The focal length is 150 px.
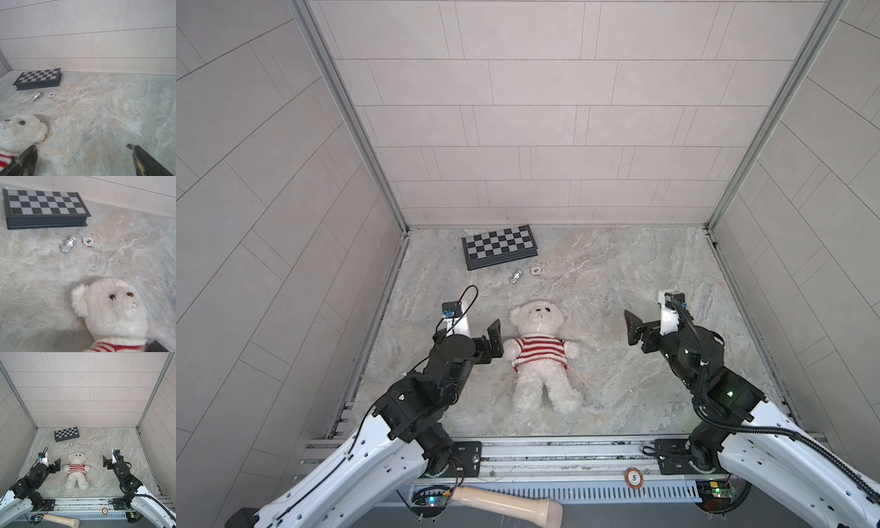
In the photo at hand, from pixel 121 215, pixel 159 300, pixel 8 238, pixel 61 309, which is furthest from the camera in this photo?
pixel 121 215

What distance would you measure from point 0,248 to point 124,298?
300mm

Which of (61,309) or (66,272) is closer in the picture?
(61,309)

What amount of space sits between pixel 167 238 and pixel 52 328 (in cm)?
52.8

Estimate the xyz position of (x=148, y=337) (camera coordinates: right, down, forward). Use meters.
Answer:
(0.127, 0.148, 0.356)

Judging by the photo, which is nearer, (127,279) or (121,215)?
(127,279)

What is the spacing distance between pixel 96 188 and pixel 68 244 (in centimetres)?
30.9

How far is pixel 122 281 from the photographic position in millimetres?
324

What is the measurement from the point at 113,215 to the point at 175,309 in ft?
1.147

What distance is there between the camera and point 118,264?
0.457 meters

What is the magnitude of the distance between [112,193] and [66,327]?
52.2cm

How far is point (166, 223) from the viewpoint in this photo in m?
0.689

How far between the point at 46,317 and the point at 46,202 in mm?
312

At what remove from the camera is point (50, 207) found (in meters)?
0.443

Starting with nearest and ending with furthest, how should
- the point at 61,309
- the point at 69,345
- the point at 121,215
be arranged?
the point at 69,345 → the point at 61,309 → the point at 121,215

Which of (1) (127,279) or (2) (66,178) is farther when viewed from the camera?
(2) (66,178)

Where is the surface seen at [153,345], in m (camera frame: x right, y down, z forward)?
(0.035, 0.041, 0.090)

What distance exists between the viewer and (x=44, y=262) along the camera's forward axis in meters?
0.372

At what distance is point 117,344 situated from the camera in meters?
0.248

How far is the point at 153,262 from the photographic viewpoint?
51.1cm

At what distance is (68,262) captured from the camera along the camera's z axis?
0.398m

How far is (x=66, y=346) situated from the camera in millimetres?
287

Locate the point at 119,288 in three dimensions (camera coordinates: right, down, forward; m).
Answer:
(0.057, 0.044, 0.305)
